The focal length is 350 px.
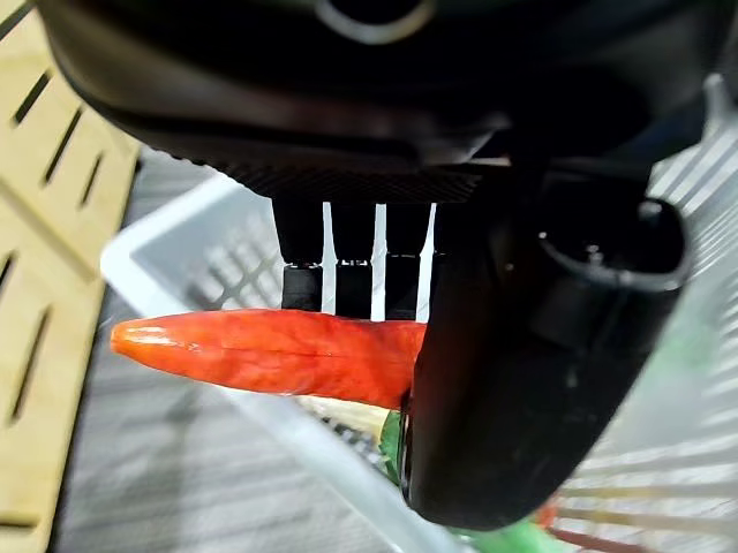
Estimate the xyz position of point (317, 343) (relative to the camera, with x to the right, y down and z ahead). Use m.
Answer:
(-0.024, 0.019, 0.120)

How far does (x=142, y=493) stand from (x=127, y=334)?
0.66 m

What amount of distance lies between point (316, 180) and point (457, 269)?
0.04m

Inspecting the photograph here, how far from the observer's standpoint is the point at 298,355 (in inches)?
4.62

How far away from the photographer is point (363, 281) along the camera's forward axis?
0.484ft

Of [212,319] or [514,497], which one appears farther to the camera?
[212,319]

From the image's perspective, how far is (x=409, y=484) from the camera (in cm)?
9.4

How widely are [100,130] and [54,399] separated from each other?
0.59m

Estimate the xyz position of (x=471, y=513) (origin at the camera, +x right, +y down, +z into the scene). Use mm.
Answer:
(19, 52, 82)

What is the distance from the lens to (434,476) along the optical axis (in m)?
0.08

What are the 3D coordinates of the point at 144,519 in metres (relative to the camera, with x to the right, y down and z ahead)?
(-0.389, 0.366, 0.557)

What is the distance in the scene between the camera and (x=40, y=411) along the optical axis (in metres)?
0.50

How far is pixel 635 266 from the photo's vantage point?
48mm

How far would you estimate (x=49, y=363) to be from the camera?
53.3cm

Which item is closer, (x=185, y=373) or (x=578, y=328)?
(x=578, y=328)

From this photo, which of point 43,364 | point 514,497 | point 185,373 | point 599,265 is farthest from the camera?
point 43,364

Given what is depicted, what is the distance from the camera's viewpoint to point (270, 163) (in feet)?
0.21

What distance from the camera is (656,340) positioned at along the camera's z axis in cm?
5.2

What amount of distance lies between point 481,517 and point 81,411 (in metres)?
0.78

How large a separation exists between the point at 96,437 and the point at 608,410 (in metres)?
0.82

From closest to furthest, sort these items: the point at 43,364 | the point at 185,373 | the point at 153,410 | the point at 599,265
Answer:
1. the point at 599,265
2. the point at 185,373
3. the point at 43,364
4. the point at 153,410

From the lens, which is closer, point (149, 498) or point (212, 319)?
point (212, 319)

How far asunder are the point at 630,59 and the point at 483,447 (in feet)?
0.21
